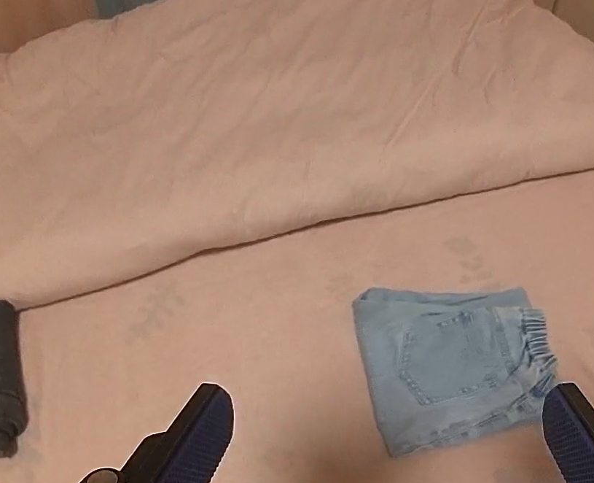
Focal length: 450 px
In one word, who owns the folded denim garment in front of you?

Unknown

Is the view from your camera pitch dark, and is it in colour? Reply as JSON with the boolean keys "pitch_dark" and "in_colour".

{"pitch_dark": false, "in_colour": true}

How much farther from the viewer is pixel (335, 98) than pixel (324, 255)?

9.9 cm

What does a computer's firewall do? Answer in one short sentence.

It monitors network traffic and blocks connections that its rules don't allow.

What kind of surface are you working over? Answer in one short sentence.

I'm over what looks like a bed with pinkish bedding.

